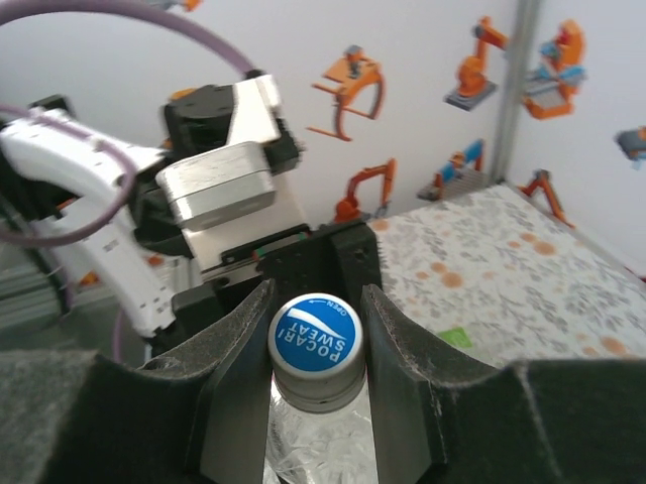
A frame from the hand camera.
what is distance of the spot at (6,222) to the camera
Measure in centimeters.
Somewhere near 43.1 centimeters.

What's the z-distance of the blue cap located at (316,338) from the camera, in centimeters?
Its depth is about 11.8 centimeters.

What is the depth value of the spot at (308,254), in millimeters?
I'd say 206 millimeters.

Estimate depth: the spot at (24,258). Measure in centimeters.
93.9 centimeters from the camera.

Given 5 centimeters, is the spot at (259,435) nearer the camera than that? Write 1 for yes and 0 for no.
0

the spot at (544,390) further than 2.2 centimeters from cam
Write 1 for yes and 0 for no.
1

